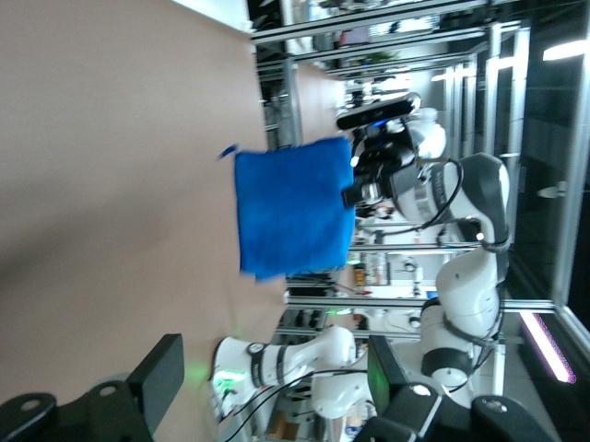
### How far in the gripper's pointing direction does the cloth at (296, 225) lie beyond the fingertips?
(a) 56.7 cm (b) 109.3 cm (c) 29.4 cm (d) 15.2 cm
c

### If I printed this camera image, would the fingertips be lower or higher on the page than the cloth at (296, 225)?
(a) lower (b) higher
a

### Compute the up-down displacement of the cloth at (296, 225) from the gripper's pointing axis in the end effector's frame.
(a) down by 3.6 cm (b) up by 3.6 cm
b

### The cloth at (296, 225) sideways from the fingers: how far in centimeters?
Right by 0.8 cm.

